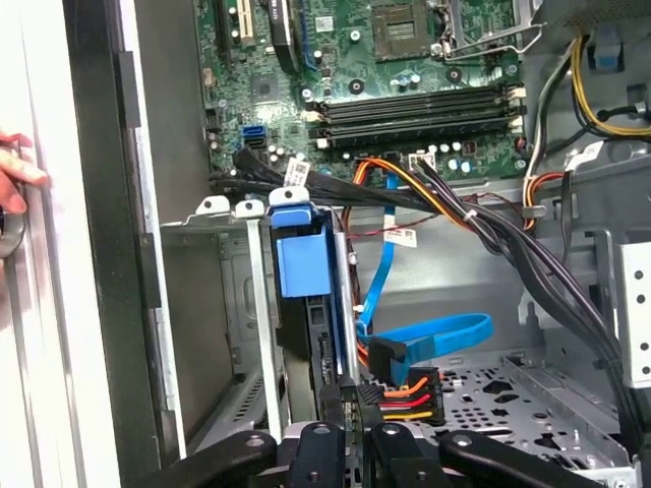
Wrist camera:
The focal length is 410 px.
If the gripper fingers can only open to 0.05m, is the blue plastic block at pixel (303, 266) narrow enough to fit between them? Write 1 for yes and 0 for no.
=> 1
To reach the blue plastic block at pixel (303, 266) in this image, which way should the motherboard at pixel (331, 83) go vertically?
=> down
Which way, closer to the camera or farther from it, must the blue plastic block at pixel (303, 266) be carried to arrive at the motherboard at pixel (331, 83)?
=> farther
